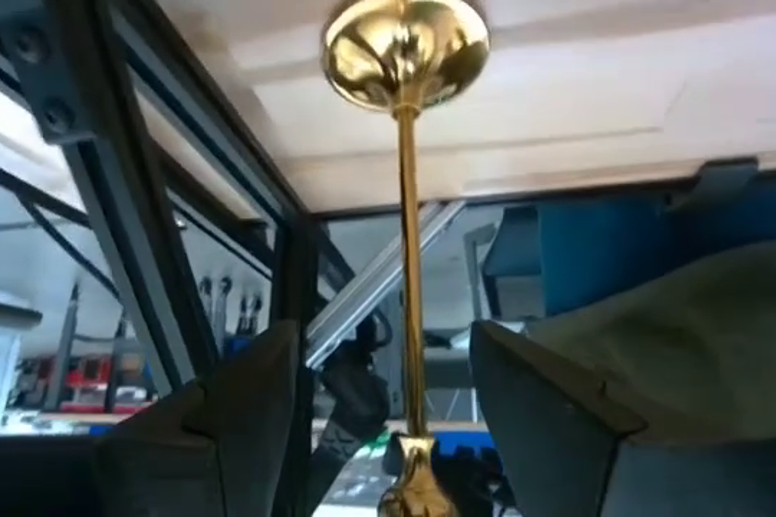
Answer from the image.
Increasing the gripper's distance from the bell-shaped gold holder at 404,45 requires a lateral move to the left.
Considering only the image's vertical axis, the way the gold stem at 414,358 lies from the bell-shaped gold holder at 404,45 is down.
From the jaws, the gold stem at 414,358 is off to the right as seen in the photo.
